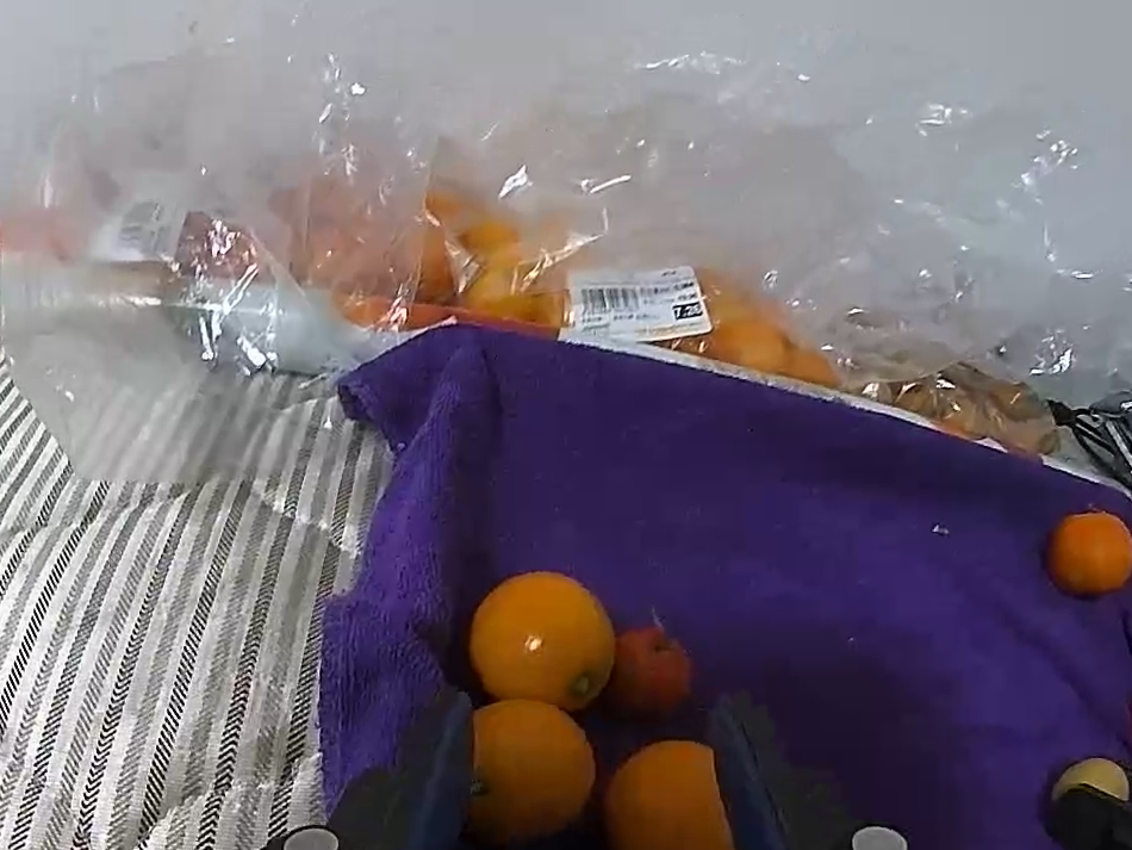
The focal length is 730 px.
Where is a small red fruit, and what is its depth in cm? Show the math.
Location: (653, 668)
Edge pixels: (642, 716), (661, 629)
Size in pixels = sqrt((661 - 642)^2 + (716 - 629)^2) = 89 px
True size ≈ 2.2 cm
Distance = focal length * true size / size in pixels = 730 * 2.2 / 89 = 18.0 cm
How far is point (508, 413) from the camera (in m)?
0.231
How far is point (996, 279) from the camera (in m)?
0.324
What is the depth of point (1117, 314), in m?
0.309
